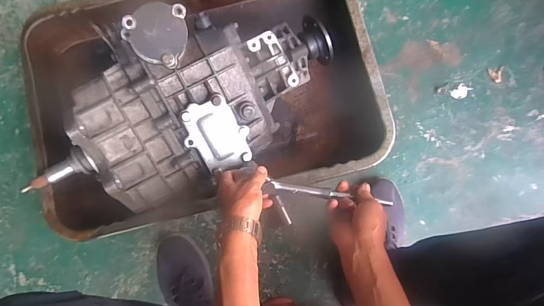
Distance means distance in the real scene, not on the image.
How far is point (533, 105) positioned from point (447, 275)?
47.6 cm

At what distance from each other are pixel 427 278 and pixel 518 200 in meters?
0.35

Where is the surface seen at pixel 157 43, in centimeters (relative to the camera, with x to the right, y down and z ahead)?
(-16.2, -15.5, 50.4)

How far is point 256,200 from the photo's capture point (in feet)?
1.55

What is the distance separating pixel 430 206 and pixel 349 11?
0.42m

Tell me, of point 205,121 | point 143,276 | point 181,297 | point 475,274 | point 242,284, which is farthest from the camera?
point 143,276

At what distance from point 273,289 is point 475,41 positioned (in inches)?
26.53

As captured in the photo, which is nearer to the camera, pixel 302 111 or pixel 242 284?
pixel 242 284

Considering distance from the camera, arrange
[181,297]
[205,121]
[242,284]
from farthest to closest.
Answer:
[181,297] → [205,121] → [242,284]

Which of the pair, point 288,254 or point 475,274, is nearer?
point 475,274

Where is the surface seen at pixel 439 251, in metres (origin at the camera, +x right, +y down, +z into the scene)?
(0.246, 0.145, 0.523)

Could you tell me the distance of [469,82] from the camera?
75.6 centimetres

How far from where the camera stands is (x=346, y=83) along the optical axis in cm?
71.0

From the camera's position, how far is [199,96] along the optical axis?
22.24 inches

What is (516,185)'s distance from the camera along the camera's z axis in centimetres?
74.0

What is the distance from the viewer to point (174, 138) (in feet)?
1.86

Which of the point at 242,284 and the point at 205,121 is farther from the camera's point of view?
the point at 205,121

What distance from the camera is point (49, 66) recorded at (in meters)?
0.70

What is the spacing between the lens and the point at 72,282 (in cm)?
71.0

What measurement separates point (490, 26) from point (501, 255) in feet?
1.79

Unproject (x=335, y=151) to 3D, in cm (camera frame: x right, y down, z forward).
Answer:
(12.9, -0.3, 71.9)

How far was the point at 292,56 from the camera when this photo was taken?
0.61m
